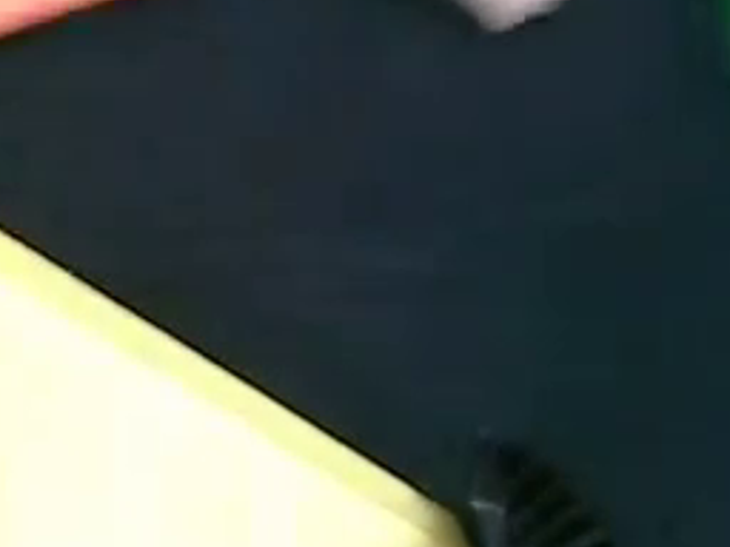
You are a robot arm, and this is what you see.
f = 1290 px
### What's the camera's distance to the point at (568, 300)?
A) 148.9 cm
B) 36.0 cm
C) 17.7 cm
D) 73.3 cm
C) 17.7 cm

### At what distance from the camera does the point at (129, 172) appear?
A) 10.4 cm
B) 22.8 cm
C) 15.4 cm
C) 15.4 cm

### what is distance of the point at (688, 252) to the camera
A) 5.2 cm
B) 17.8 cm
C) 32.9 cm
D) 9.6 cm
B) 17.8 cm

